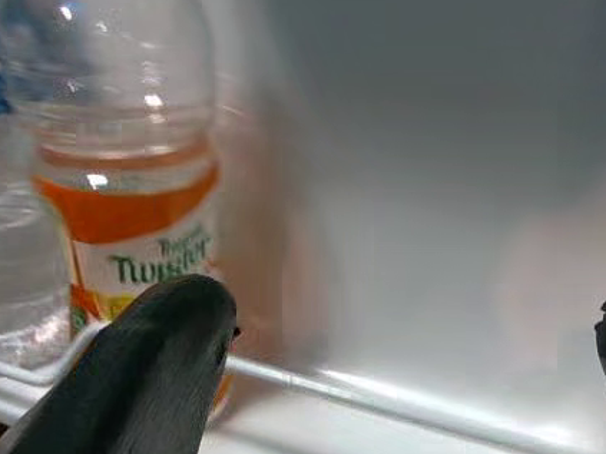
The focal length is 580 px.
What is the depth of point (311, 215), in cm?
22.6
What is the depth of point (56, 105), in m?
0.17
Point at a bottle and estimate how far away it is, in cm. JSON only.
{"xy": [105, 39], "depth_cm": 16.8}
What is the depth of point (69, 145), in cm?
17.0
